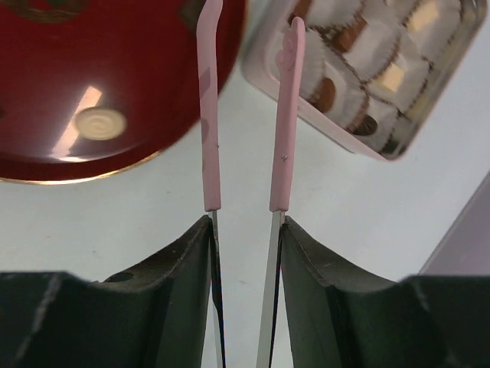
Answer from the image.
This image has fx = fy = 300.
Prompt: What is the distance that the fingertips are from the red plate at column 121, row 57?
(a) 18.1 cm
(b) 10.6 cm
Response: (a)

